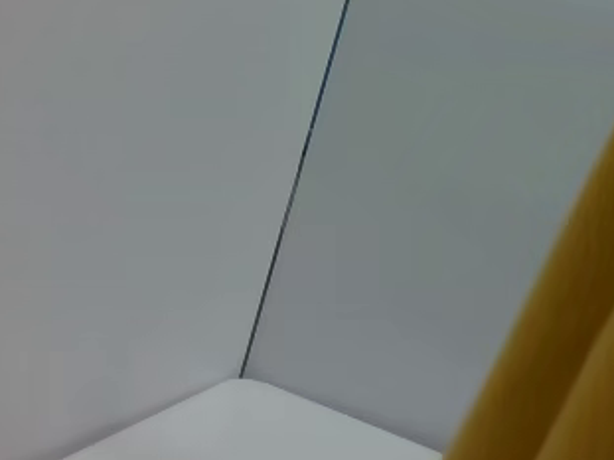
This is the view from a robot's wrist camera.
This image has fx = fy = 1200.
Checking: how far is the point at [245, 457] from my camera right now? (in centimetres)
Roughly 78.9 centimetres from the viewpoint.
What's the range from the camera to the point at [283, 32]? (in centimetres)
79.2 centimetres from the camera.
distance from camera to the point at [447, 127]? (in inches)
The point at [447, 127] sits about 33.8 inches away.
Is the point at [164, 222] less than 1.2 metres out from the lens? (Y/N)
Y
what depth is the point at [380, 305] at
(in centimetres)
Roughly 88.8 centimetres from the viewpoint.
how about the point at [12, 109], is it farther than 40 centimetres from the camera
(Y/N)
Y
